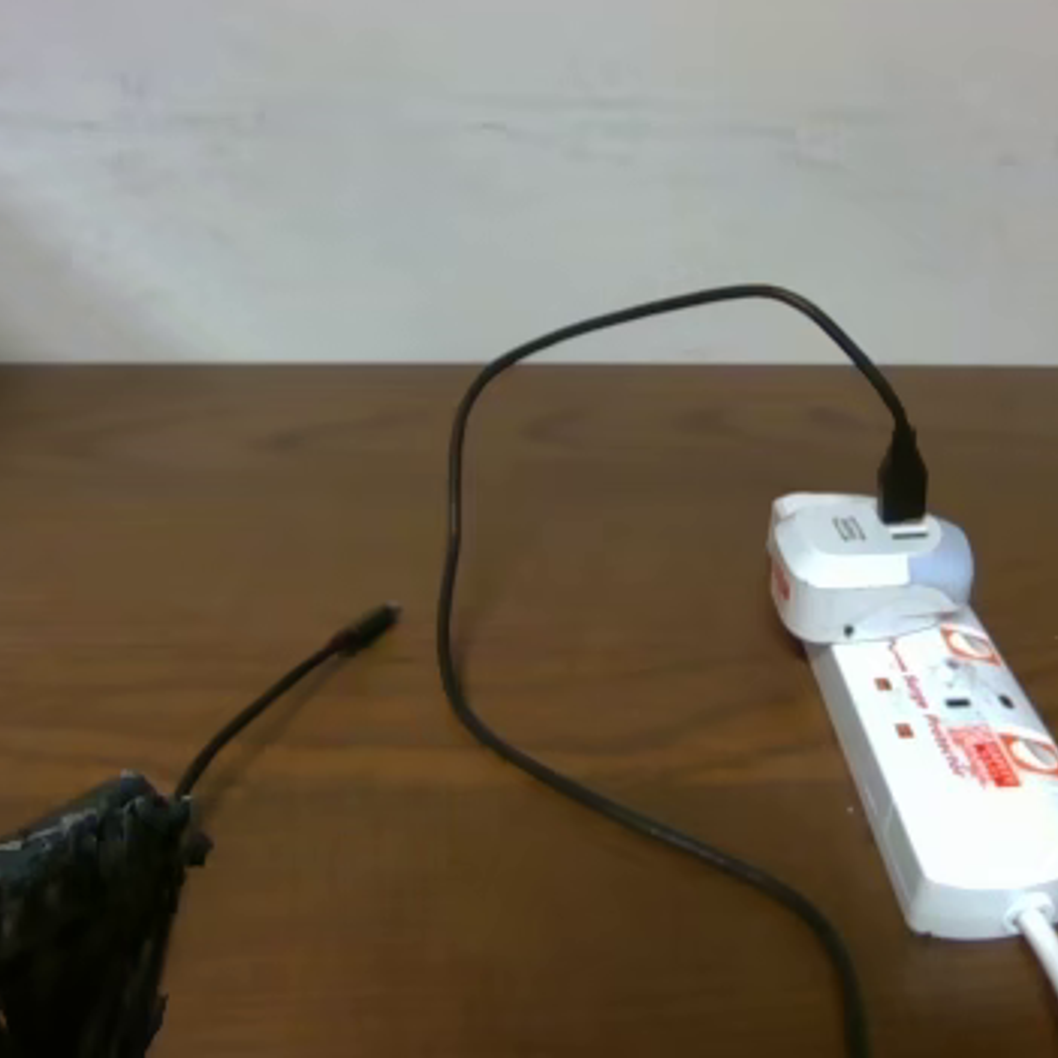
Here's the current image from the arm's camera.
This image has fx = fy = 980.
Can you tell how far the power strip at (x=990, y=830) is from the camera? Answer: 27.4 cm
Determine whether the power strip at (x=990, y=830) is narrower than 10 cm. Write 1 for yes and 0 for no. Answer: 1
